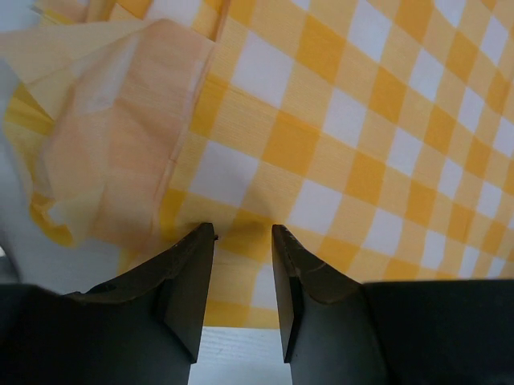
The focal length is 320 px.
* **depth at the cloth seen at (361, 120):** 17.3 centimetres
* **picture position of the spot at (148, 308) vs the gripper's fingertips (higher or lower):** Lower
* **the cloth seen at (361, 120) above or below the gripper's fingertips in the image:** Above
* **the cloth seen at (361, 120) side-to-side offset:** Right by 6.3 centimetres
